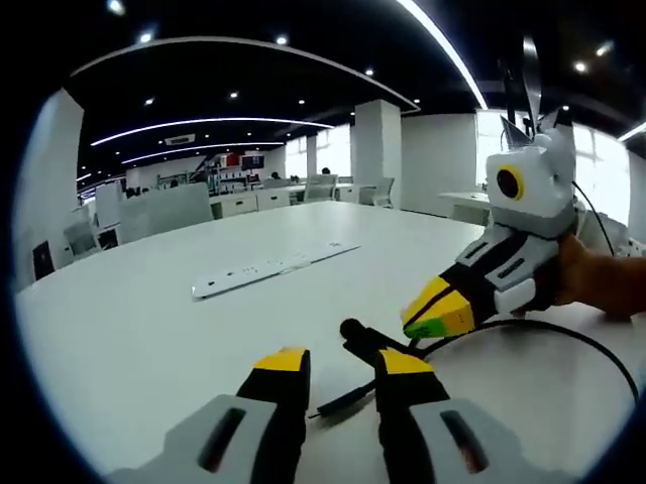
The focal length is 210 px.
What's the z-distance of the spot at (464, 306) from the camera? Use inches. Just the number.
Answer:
4.6
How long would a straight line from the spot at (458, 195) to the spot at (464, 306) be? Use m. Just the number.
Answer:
2.283
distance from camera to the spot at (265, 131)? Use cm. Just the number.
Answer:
558.9
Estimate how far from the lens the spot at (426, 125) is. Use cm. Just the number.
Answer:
426.9
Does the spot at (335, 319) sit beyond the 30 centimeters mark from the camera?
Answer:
Nope
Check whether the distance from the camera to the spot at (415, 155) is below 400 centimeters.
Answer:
Nope
